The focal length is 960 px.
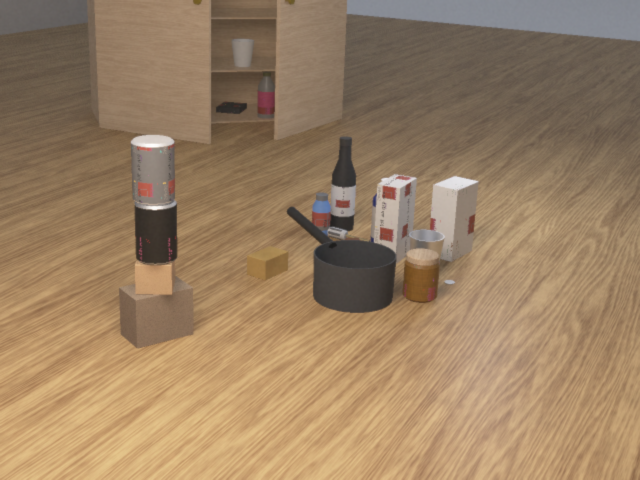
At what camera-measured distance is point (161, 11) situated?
307.2 centimetres

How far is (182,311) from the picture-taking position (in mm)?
1761

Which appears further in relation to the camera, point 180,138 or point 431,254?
point 180,138

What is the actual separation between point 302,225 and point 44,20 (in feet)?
13.147

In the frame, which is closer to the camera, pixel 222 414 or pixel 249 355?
pixel 222 414

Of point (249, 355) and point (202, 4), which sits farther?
point (202, 4)

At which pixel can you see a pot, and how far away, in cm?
(349, 282), 189.0 cm

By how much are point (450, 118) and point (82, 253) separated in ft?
6.202

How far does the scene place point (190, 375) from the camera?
1.640m

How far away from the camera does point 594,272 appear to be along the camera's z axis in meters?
2.175

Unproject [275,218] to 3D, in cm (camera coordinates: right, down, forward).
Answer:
(-11.4, -5.5, 245.5)

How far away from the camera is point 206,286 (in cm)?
201.3

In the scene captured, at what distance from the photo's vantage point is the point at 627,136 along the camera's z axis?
3492 mm

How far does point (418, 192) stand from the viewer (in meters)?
2.721

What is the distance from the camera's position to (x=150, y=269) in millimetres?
1704

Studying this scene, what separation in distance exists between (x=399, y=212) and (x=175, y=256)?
610 mm

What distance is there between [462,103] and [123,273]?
7.330 feet

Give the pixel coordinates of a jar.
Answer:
(421,275)

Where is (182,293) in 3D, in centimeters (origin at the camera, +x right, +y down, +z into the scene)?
(-25.1, 9.8, 175.0)
